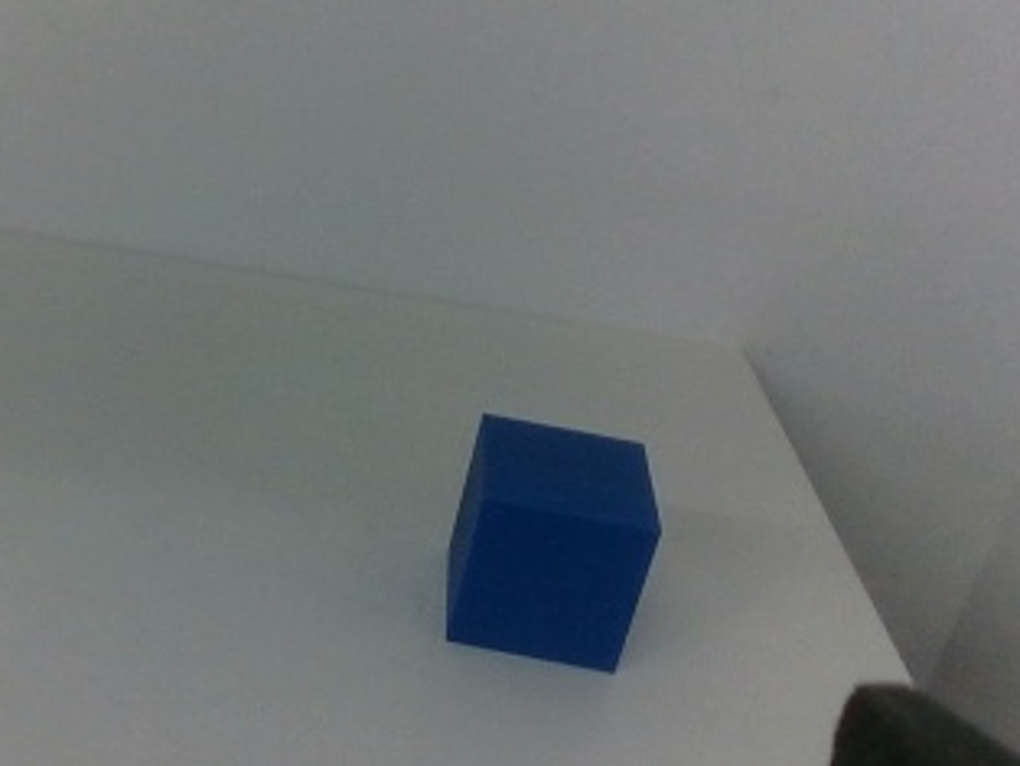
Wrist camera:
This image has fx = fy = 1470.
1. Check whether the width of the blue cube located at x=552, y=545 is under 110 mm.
Yep
